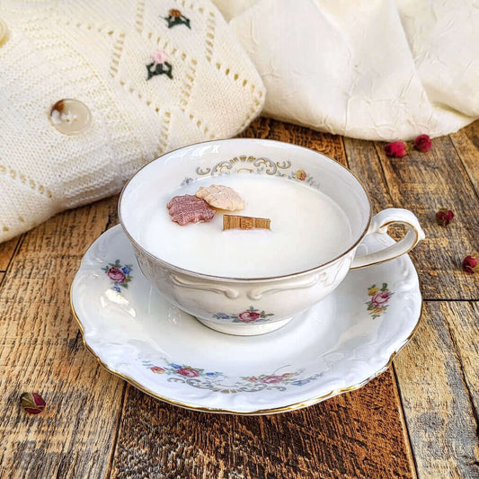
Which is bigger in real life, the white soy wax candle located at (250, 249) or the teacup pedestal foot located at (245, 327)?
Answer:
the white soy wax candle
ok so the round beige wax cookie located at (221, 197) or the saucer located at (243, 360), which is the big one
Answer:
the saucer
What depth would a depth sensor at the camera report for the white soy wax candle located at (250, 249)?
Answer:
38.4 cm
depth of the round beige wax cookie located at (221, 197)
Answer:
40.6 cm
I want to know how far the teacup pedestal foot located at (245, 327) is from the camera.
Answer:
39.2 cm
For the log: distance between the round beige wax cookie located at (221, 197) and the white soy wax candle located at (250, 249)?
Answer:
3.4 cm
